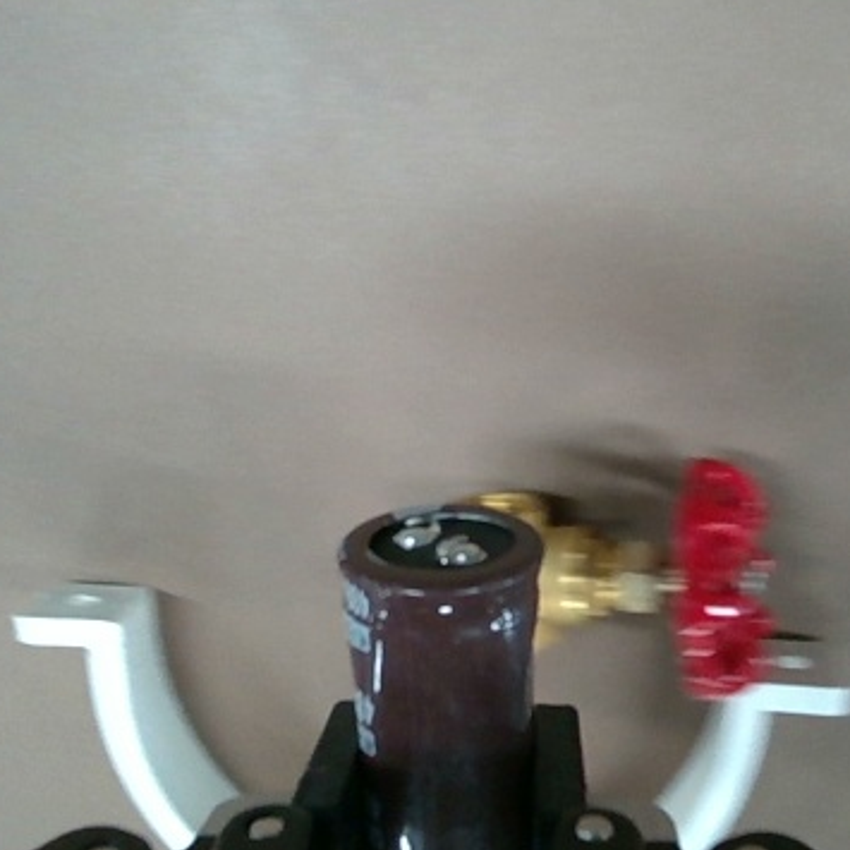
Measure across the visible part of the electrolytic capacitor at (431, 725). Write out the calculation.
Actual span ≈ 2.6 cm
Endpoints: (357, 725), (530, 725)
Apparent span = 530 - 357 = 173 px
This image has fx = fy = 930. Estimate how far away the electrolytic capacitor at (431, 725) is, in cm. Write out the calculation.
Distance from the camera = focal length * actual span / apparent span = 930 * 2.6 / 173 = 14.0 cm
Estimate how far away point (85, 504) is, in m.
0.241
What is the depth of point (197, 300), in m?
0.225
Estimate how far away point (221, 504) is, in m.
0.237
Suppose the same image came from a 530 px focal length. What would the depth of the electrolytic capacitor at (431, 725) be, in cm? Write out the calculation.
Distance from the camera = focal length * actual span / apparent span = 530 * 2.6 / 173 = 8.0 cm
